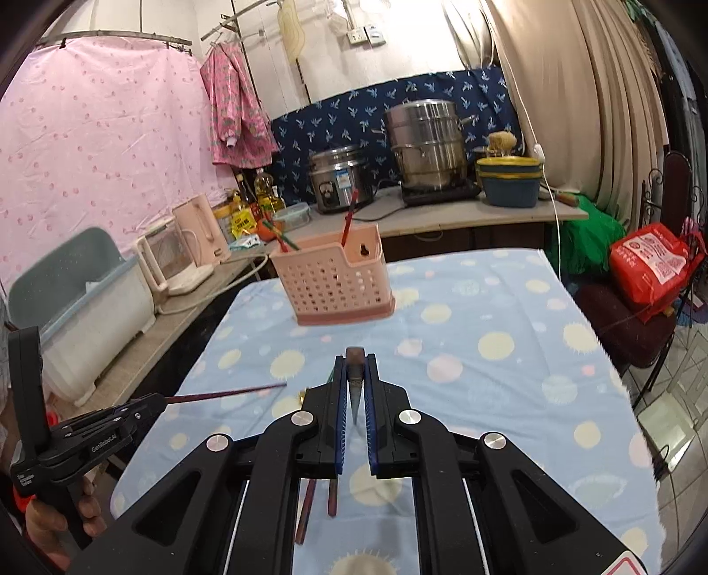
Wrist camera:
Say the depth of the brown chopstick located at (354, 367). Give it in cm. Format: JSON
Answer:
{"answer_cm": 11.8}
Say the depth of pixel (456, 258). Give it in cm. Format: JSON
Answer:
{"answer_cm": 57.9}
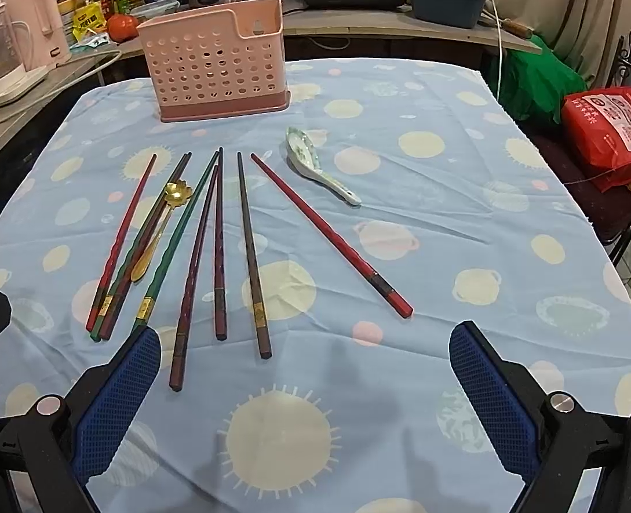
Say the depth of the white spoon located at (313, 170). Give it in cm. Format: JSON
Answer:
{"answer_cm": 33.0}
Say the depth of the blue spotted tablecloth located at (449, 257). Give it in cm. Format: JSON
Answer:
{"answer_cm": 26.8}
